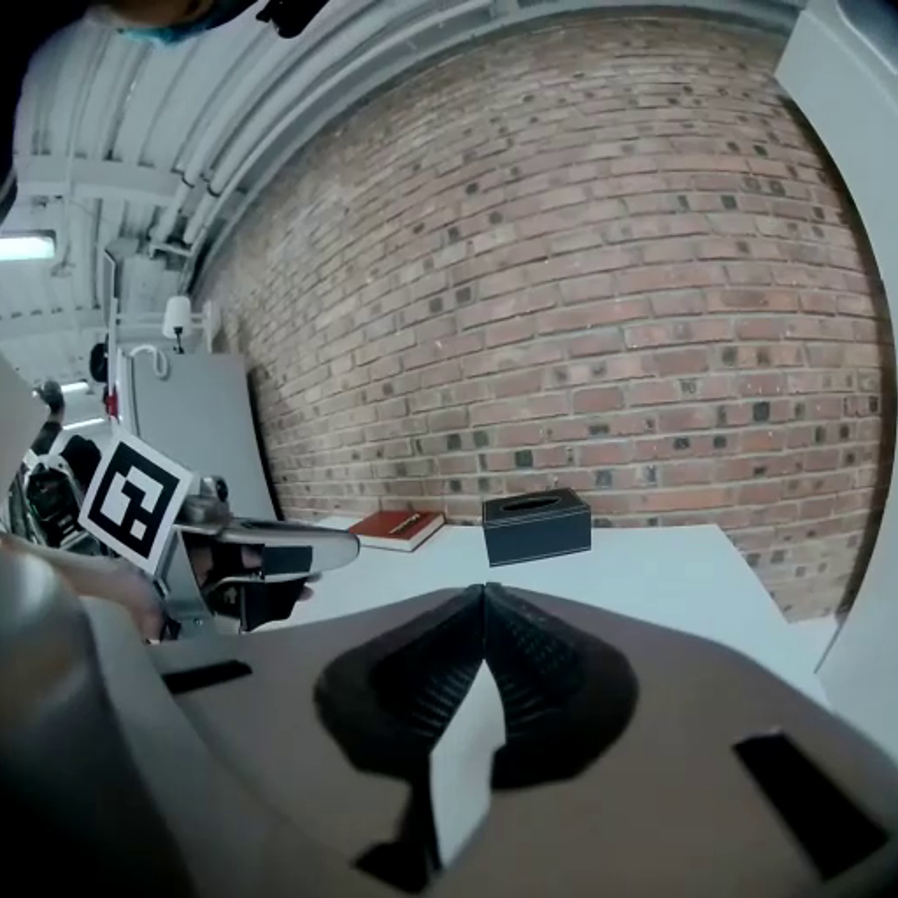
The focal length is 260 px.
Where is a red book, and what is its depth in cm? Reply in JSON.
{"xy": [397, 525], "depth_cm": 66.7}
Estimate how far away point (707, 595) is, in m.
0.287
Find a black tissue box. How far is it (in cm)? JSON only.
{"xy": [537, 525], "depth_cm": 46.3}
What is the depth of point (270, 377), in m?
0.921
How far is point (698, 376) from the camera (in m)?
0.437
